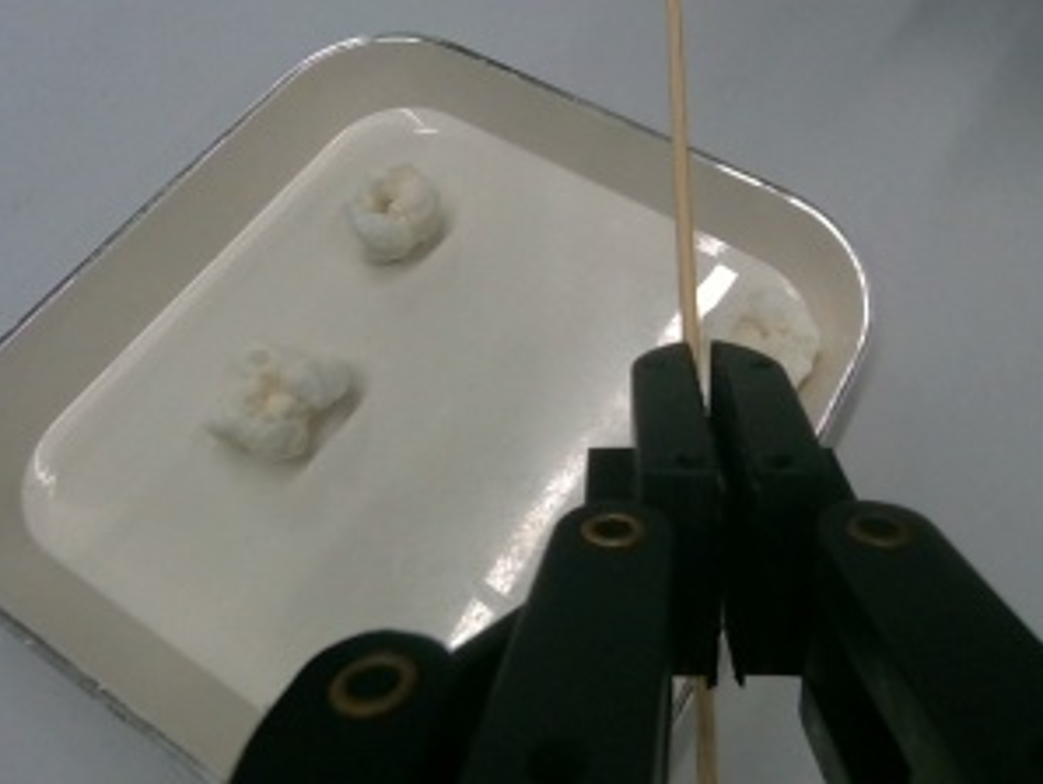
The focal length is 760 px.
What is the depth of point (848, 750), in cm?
6.7
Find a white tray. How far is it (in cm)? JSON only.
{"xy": [183, 565], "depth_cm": 15.0}
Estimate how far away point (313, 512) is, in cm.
15.4
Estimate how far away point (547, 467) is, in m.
0.159
